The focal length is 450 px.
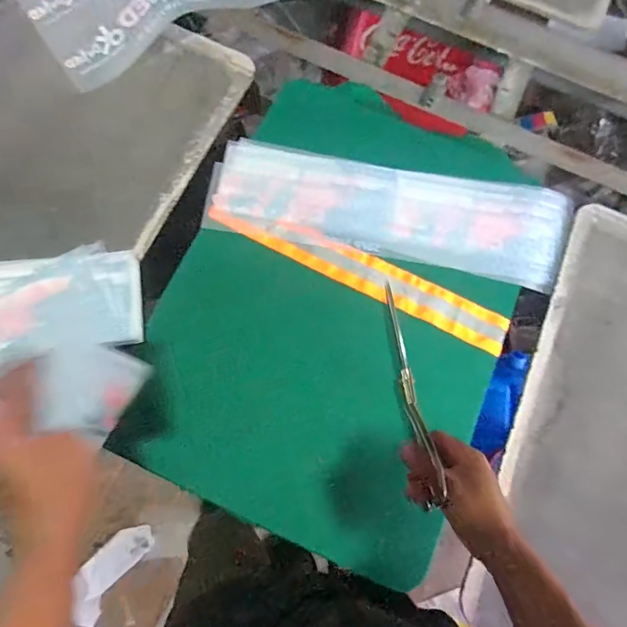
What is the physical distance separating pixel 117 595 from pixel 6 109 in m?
1.140

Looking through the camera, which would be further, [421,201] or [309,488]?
[421,201]

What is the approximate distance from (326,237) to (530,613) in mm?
433

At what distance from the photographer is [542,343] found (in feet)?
1.921

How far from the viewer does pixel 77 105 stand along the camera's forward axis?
622 millimetres

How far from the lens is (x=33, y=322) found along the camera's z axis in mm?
499

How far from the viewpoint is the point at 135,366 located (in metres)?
0.514

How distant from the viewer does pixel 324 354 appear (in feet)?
1.905

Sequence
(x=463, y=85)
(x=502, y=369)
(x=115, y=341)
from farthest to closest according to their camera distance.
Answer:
(x=463, y=85) → (x=502, y=369) → (x=115, y=341)

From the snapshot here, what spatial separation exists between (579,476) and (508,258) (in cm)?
27.8

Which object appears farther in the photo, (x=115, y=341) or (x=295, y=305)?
(x=295, y=305)

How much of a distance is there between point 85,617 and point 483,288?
1.198 meters

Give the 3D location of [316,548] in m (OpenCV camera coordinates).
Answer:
(0.004, 0.265, 0.522)

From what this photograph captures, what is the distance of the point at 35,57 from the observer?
0.627m

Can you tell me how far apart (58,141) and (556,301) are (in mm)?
705

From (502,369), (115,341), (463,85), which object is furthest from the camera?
(463,85)

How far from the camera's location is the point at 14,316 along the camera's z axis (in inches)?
19.59

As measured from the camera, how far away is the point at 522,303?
596 mm

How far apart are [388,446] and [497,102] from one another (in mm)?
561

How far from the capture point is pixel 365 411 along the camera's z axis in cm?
56.4

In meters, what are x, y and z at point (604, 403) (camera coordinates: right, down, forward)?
(0.356, 0.110, 0.569)

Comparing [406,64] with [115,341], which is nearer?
[115,341]

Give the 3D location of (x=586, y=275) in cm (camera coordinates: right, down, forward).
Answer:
(36.0, -5.0, 60.8)
